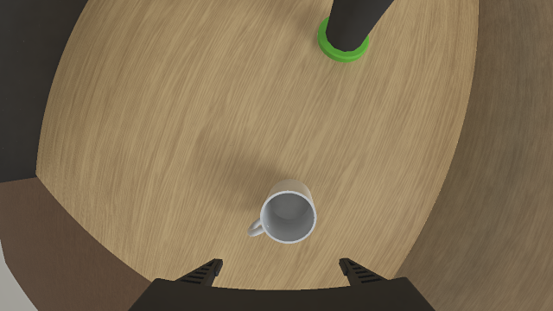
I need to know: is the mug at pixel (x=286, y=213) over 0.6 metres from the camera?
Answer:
No
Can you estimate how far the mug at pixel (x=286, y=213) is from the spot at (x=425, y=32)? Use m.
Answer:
The distance is about 0.445 metres.
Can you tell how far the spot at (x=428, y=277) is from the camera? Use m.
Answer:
Depth: 0.490 metres.
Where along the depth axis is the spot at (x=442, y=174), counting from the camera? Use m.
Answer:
Around 0.345 metres.
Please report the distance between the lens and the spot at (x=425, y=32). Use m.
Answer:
Depth: 0.332 metres.
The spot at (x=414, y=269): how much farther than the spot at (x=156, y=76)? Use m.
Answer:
Just about 0.192 metres.
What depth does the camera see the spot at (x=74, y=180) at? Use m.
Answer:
About 0.417 metres from the camera.
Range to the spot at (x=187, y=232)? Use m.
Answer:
Its depth is about 0.392 metres.
